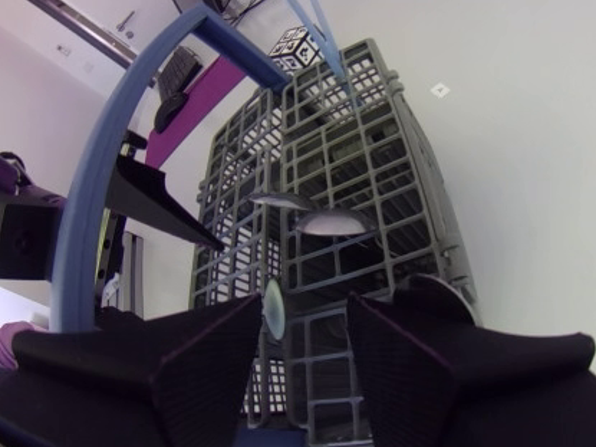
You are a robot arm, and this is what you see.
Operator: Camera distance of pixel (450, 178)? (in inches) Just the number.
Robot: 9.5
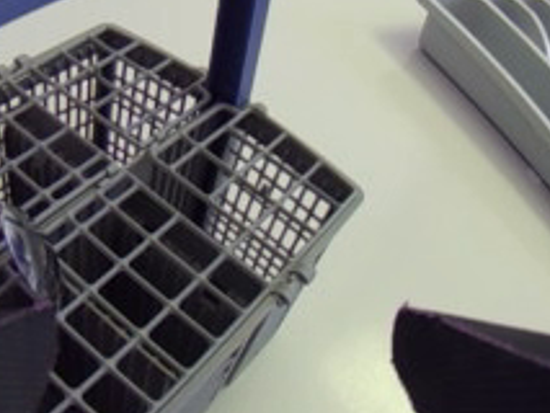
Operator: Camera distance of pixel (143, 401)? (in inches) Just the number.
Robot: 6.2
